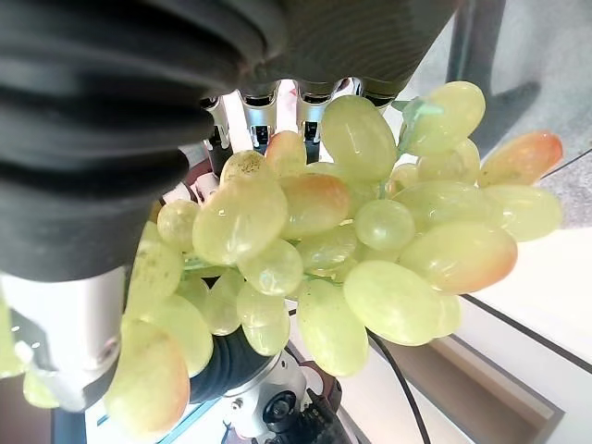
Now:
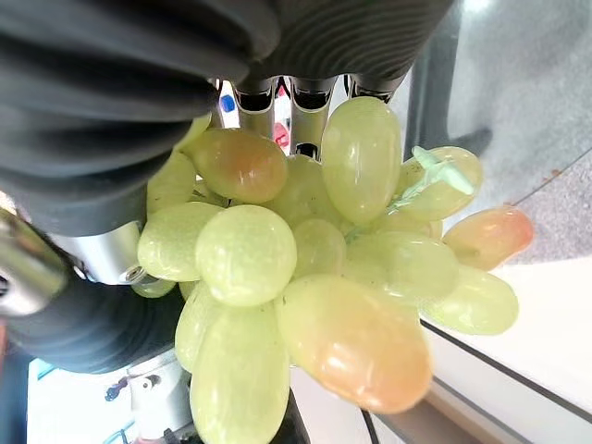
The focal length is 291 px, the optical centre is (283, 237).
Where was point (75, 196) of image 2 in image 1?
moved
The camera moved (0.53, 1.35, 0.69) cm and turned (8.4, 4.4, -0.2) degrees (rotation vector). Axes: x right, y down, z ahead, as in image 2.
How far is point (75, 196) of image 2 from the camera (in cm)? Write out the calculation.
Same point in image 1: it moved, so can't triangulate
Estimated depth ≈ 5.7 cm
